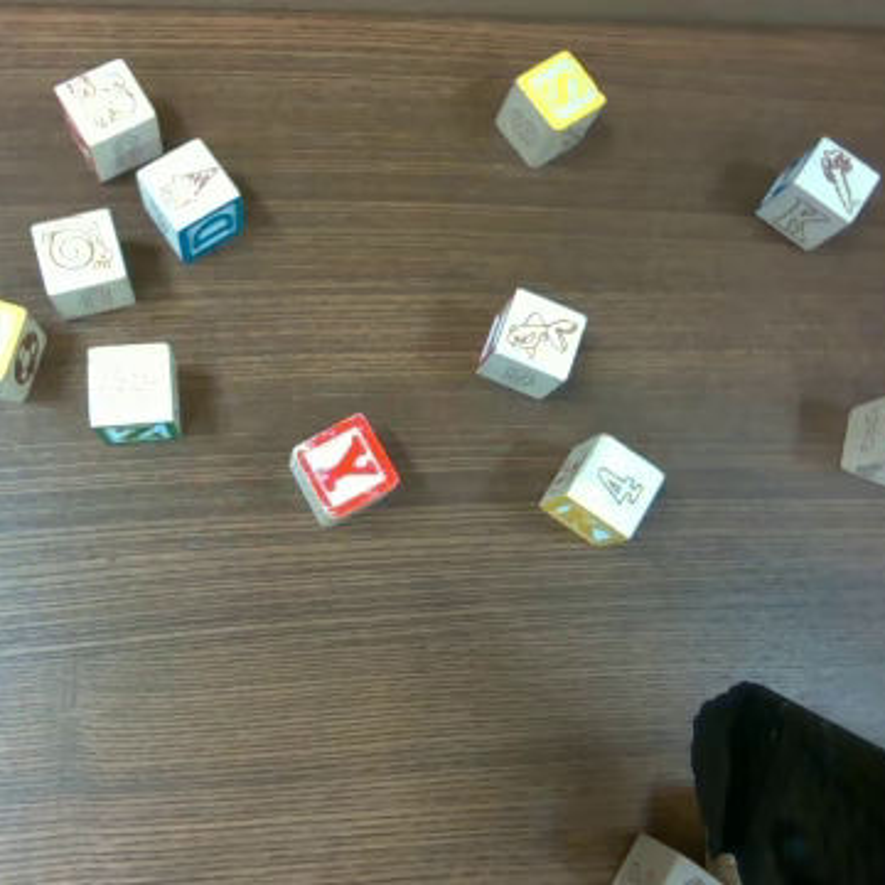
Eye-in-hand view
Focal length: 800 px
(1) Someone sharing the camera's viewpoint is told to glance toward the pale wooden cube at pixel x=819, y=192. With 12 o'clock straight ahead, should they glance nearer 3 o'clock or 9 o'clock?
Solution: 3 o'clock
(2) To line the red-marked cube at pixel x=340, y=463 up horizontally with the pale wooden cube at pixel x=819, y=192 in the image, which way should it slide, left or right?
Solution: Right
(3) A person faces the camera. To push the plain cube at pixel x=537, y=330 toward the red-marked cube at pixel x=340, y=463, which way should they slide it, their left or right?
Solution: Right
